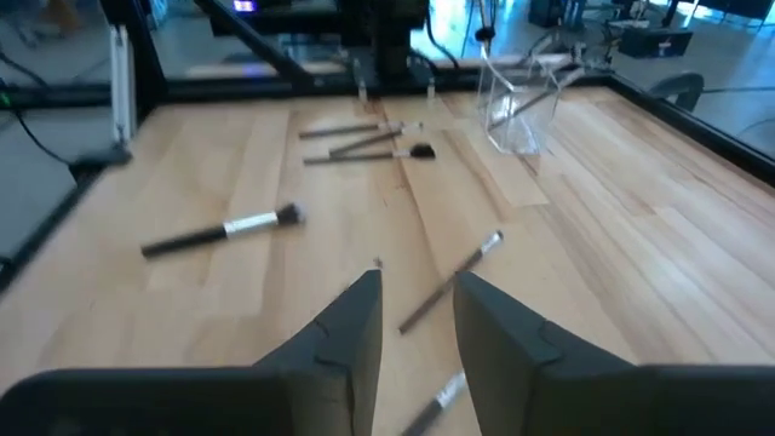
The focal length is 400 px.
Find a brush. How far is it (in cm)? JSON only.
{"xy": [286, 217], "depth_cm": 36.1}
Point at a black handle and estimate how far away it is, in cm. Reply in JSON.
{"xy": [202, 236], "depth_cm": 33.8}
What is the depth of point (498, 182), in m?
0.421
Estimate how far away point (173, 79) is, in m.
0.604
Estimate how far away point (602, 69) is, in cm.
66.7
